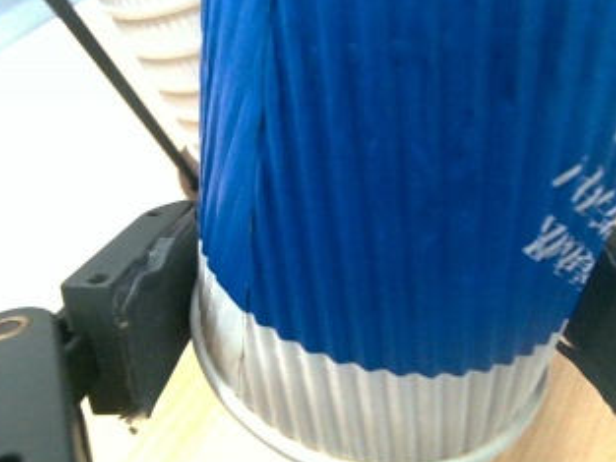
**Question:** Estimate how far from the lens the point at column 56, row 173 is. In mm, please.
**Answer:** 292

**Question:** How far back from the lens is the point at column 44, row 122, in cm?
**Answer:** 33.9

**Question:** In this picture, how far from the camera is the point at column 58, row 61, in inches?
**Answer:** 15.9

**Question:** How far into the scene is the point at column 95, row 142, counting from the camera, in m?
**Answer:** 0.303

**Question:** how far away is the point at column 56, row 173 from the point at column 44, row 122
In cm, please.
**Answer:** 7.3

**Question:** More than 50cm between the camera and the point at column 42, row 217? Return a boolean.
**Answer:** False

